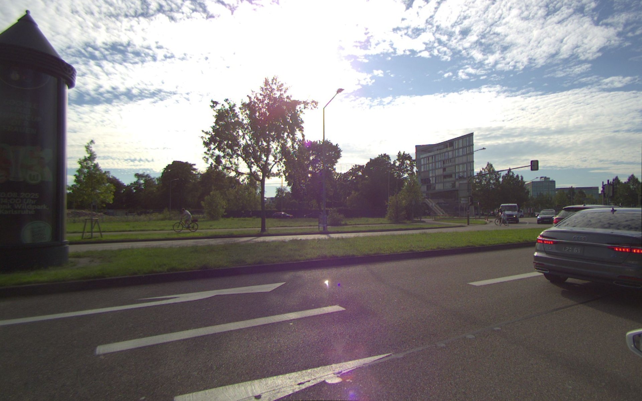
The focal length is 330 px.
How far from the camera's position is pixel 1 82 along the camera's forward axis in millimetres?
6506

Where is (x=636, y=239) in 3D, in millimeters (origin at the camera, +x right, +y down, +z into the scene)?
(4662, 521, 4908)

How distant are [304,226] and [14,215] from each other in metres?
21.4

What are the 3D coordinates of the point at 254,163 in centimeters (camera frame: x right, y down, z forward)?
(-539, -294, 2583)

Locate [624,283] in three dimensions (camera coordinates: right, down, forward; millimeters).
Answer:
(4423, 1140, 4838)

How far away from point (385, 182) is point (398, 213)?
40.9 m

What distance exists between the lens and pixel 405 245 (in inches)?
388

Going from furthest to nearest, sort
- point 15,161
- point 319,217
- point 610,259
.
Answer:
point 319,217, point 15,161, point 610,259

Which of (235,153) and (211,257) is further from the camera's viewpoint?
(235,153)

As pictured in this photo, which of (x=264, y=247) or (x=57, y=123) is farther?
(x=264, y=247)

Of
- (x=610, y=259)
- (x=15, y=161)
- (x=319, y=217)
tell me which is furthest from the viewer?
(x=319, y=217)

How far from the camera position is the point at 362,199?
7964cm

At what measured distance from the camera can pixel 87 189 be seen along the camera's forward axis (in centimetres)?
1893

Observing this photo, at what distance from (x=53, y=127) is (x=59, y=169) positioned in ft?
2.87

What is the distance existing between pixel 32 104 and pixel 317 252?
686cm

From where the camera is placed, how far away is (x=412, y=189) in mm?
47972

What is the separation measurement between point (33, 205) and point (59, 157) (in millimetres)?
1147

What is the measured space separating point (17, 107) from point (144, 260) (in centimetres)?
384

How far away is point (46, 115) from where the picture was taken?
699cm

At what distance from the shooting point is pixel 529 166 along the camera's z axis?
32420mm

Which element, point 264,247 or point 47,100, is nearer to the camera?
point 47,100

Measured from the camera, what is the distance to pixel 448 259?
895cm

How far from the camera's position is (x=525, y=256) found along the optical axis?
19.6 ft
